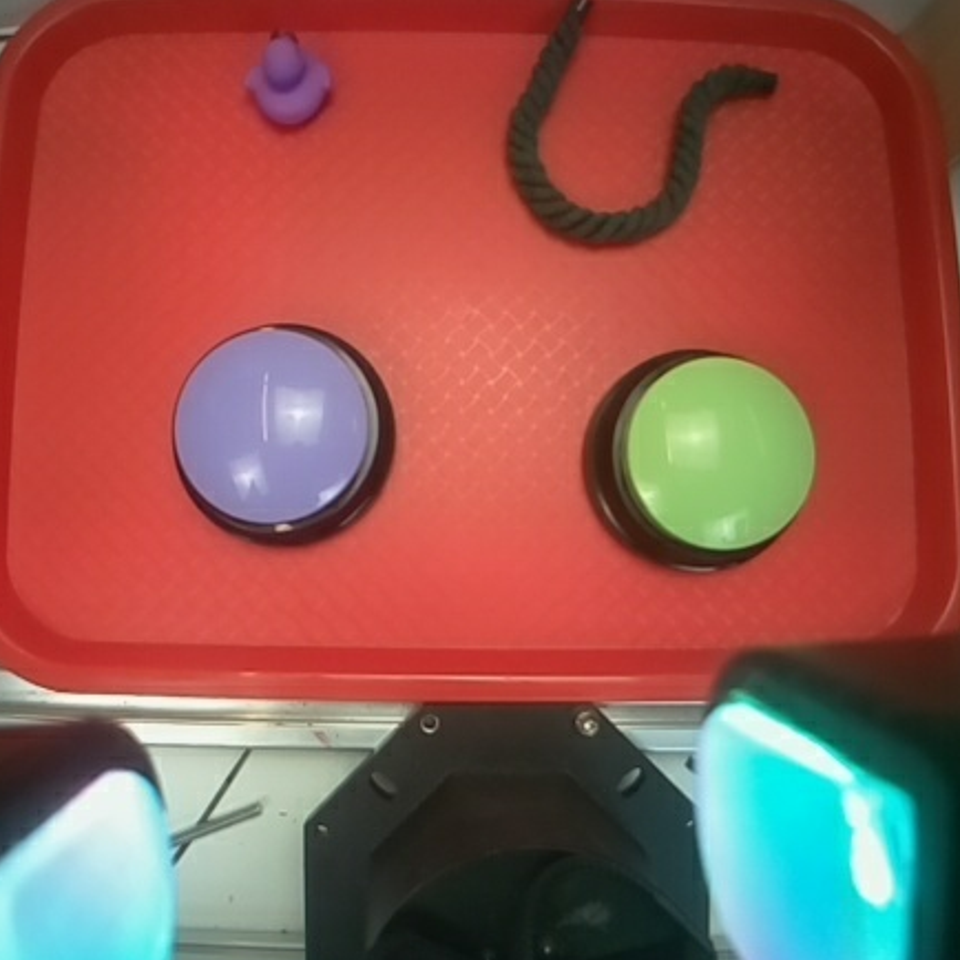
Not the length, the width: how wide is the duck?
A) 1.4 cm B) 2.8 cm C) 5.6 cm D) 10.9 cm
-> B)
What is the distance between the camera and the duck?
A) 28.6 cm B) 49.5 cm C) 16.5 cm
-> A)
